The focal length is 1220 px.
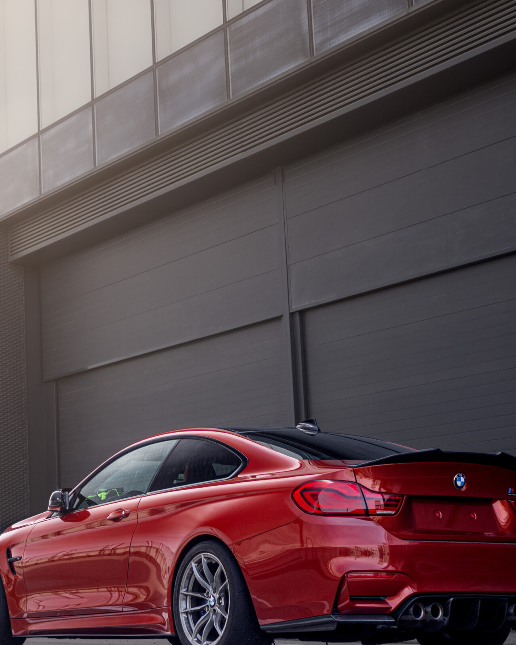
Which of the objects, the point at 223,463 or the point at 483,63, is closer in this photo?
the point at 223,463

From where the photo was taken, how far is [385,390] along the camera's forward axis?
520 inches

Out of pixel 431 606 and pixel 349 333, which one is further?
pixel 349 333

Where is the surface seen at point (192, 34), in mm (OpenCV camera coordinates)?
(-836, -3664, 15450)

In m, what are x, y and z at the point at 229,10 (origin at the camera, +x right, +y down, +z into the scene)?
(-0.34, -3.81, 14.86)

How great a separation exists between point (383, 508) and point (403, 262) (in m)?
6.83

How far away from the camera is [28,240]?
18821 mm

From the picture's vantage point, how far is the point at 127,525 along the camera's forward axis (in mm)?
7953

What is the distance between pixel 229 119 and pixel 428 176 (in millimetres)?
3128

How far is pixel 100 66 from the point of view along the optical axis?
1715cm

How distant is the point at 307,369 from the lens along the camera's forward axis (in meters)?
14.3

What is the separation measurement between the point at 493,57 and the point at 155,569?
22.1 ft

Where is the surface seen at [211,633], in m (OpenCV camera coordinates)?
(-0.27, 1.83, 7.15)

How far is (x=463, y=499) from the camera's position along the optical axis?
22.4 ft

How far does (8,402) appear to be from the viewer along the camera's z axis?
18.6m

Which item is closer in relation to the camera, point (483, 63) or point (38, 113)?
point (483, 63)

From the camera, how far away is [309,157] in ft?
47.7

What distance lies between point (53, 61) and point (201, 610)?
1266 cm

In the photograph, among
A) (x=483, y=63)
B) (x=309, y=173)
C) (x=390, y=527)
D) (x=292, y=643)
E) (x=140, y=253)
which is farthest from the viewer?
(x=140, y=253)

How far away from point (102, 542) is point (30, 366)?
1108 centimetres

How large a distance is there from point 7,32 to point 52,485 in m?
7.30

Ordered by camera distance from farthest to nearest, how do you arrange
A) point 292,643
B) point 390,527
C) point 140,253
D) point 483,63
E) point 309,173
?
point 140,253 → point 309,173 → point 483,63 → point 292,643 → point 390,527

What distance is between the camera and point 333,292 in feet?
45.6
